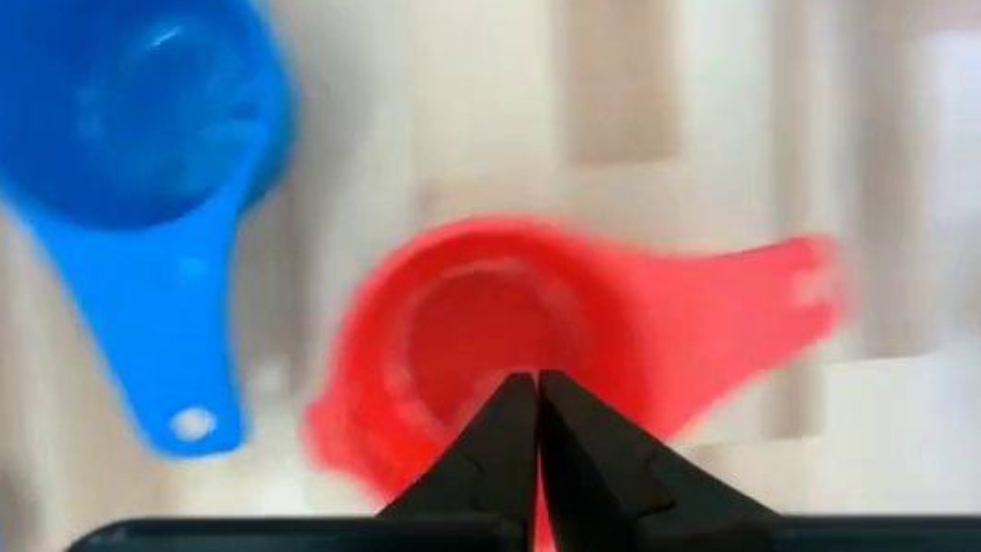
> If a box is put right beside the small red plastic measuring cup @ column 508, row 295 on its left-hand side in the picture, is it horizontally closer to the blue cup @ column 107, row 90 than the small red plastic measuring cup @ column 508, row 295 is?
Yes
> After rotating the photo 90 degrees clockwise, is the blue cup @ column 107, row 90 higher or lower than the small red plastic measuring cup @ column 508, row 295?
Higher
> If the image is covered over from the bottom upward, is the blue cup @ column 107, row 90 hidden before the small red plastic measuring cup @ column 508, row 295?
No
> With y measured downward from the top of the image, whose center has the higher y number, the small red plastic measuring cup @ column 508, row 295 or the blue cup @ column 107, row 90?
The small red plastic measuring cup
